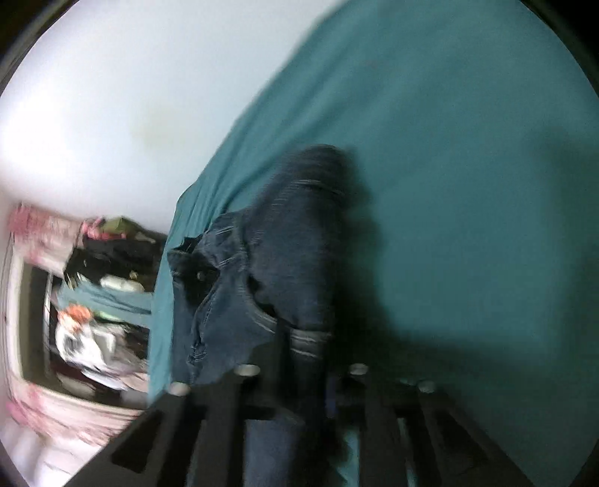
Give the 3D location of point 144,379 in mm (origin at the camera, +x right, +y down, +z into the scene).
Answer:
(-1179, 895, 1314)

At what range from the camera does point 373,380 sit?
7.0cm

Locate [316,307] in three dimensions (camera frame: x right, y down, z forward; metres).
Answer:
(0.008, 0.020, 0.101)

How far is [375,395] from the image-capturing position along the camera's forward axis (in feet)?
0.206

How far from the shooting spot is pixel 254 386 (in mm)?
73

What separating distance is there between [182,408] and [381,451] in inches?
2.31

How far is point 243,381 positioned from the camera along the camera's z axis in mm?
70

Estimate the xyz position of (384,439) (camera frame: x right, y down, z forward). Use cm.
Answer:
(2.3, 4.7, 4.5)

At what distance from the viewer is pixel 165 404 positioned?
5.6cm

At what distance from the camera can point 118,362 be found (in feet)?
3.991

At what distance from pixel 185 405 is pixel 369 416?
0.057 metres

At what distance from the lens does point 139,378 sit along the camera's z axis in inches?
50.99

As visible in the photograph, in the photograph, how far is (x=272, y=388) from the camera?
0.071 meters

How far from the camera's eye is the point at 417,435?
5.1cm
